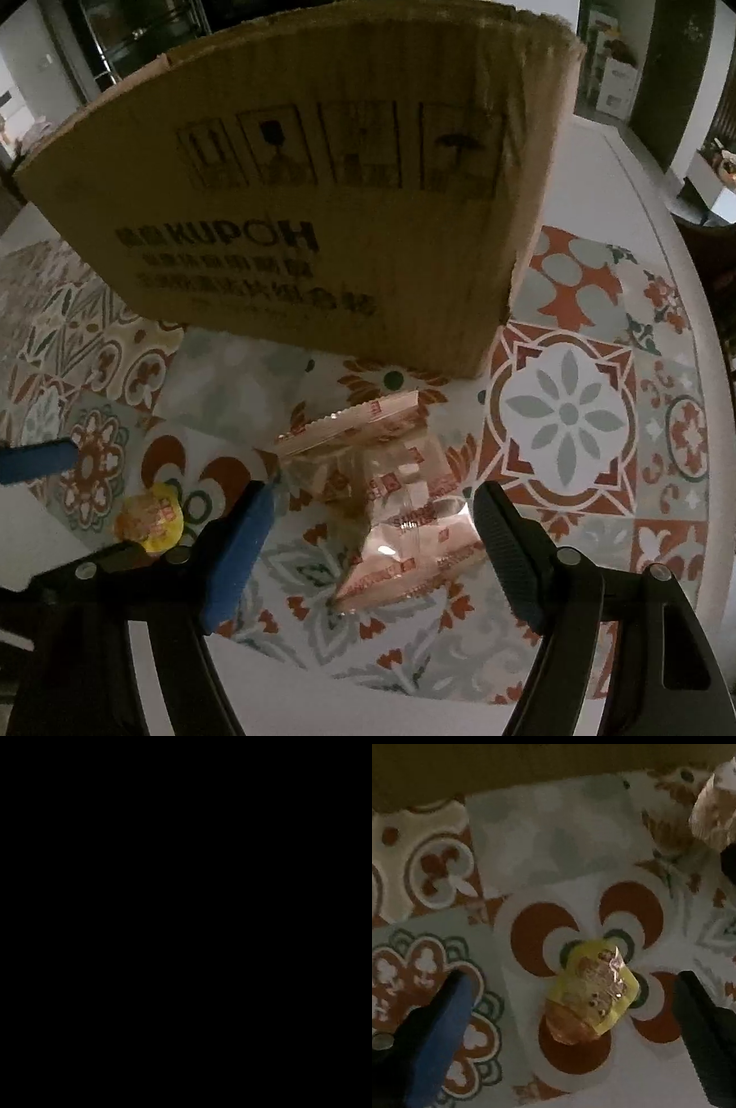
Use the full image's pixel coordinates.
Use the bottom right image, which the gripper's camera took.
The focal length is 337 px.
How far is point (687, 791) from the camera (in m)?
0.195
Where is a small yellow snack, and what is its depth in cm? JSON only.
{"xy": [590, 999], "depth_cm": 13.4}
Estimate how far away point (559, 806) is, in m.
0.181
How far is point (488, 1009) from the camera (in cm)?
14.3
